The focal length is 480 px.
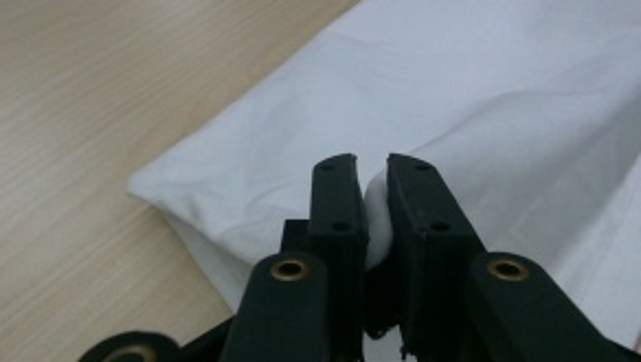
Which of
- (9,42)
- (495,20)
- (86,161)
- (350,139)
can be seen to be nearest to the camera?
(350,139)

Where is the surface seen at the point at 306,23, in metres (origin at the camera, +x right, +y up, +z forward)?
(-0.009, 0.102, 0.304)

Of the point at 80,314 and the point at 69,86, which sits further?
the point at 69,86

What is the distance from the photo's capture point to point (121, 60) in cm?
29.9

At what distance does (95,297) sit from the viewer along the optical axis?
18.3 centimetres

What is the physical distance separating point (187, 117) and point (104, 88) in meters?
0.068

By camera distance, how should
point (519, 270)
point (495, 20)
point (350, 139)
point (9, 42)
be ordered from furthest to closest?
1. point (9, 42)
2. point (495, 20)
3. point (350, 139)
4. point (519, 270)

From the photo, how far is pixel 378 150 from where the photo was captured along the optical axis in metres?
0.208

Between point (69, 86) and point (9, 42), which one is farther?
point (9, 42)

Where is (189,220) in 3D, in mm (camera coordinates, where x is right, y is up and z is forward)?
(-51, -15, 189)

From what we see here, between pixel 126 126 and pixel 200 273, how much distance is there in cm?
10.9

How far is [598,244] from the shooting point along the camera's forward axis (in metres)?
0.172

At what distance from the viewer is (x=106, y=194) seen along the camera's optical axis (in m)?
0.220

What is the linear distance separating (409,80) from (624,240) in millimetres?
120

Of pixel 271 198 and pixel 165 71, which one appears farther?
pixel 165 71

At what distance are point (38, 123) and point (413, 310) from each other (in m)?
0.256

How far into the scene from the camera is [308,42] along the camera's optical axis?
0.273m

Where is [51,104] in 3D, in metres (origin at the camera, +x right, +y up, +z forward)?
(-0.155, 0.045, 0.276)

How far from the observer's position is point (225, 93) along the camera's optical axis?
0.260 metres

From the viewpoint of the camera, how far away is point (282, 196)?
0.644ft

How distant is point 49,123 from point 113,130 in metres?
0.041

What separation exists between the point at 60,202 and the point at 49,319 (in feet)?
0.198

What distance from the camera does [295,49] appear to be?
28.3 cm
